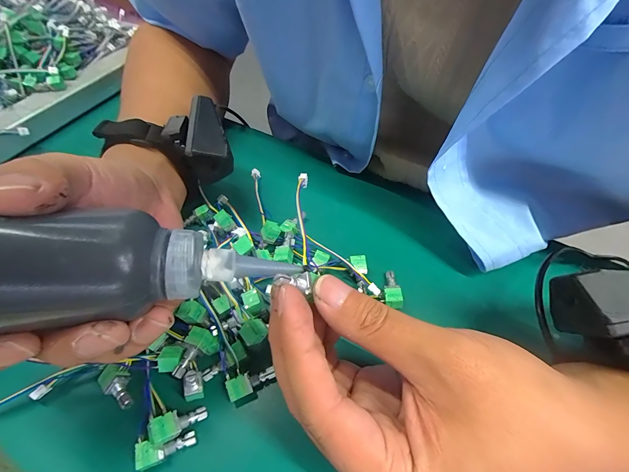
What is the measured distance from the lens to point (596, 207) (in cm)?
22.3

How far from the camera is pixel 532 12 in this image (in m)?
0.129

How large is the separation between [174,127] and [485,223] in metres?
0.233

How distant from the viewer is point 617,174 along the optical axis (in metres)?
0.191

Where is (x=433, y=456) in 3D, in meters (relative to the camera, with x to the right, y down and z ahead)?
(0.042, 0.078, 0.106)

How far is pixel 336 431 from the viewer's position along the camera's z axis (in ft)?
0.344

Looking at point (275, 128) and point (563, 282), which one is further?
point (275, 128)

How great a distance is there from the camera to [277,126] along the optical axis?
39.0cm

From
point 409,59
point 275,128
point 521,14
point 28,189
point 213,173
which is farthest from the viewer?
point 275,128

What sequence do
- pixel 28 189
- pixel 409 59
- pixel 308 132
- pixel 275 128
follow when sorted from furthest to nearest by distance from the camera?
1. pixel 275 128
2. pixel 308 132
3. pixel 409 59
4. pixel 28 189

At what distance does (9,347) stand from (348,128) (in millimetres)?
241

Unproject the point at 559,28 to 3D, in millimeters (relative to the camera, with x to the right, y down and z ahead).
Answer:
(99, -84, 121)

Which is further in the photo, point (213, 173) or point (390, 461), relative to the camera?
point (213, 173)

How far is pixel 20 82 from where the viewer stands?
1.134 feet

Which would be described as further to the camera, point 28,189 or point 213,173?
point 213,173

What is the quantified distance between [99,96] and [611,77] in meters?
0.480

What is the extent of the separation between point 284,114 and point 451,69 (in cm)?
14.8

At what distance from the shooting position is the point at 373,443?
0.106m

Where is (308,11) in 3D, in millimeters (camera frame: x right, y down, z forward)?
(-4, -158, 212)

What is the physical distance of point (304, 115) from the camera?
270mm

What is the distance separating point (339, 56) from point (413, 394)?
21.2cm

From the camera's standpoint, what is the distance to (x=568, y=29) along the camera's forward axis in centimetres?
12.0

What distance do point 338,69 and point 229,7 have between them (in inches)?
5.33
